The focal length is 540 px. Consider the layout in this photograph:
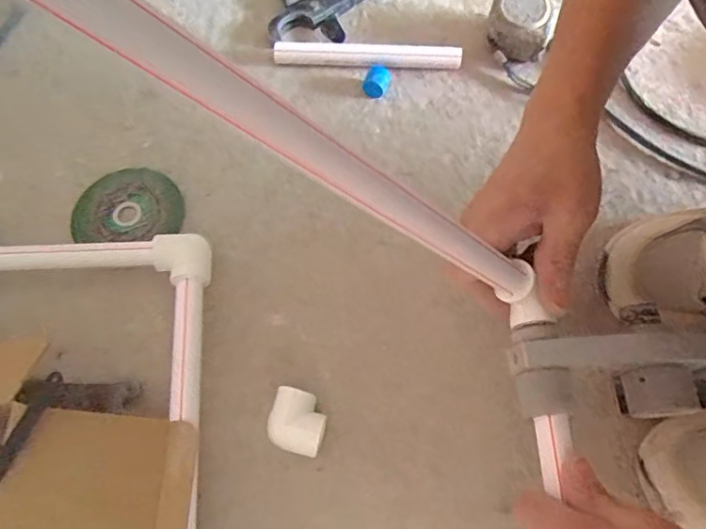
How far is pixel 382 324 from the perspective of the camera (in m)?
0.446

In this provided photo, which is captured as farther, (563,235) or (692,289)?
(692,289)

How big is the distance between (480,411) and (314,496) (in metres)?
0.141

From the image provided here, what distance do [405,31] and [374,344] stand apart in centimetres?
33.8

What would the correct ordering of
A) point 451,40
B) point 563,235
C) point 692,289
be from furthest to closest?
1. point 451,40
2. point 692,289
3. point 563,235

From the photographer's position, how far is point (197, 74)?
17.0cm

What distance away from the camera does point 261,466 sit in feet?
1.315

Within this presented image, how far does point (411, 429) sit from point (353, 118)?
0.293 metres

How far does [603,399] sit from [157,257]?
36.1 centimetres

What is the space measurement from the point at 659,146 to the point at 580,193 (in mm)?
242

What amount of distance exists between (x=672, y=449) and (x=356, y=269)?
27.0cm

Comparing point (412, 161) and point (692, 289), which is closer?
point (692, 289)

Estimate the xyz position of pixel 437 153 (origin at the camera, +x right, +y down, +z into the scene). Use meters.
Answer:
(0.080, -0.104, 0.506)

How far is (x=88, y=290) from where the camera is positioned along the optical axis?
0.437 metres

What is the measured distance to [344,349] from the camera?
435 mm

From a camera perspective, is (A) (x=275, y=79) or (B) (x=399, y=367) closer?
(B) (x=399, y=367)

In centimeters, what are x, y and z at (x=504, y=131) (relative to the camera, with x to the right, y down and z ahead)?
(14.6, -12.8, 51.6)

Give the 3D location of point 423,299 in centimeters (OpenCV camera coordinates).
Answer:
(5.9, 3.0, 45.3)

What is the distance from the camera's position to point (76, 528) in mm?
327

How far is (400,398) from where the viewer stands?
42.0 cm

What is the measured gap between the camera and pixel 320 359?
43.0 cm

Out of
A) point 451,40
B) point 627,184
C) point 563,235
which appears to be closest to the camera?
point 563,235

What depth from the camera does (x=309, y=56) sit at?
531 mm
